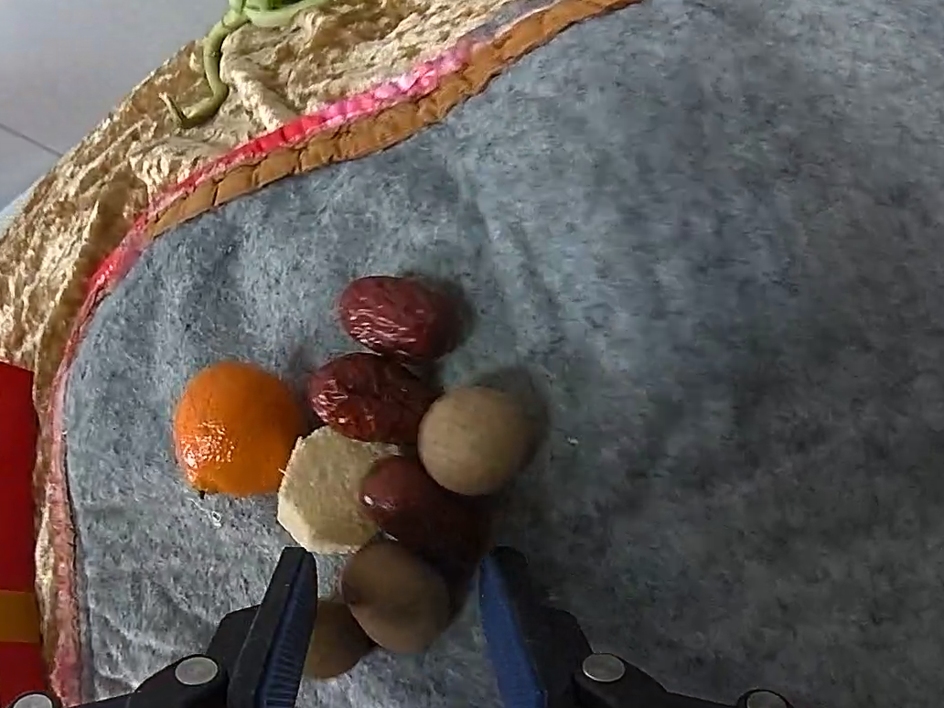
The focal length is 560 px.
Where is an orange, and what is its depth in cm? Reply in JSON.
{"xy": [240, 423], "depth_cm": 13.5}
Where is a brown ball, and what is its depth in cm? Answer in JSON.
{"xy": [391, 592], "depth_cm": 11.7}
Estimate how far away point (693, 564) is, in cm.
9.5
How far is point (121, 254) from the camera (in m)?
0.20
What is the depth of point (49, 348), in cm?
23.8
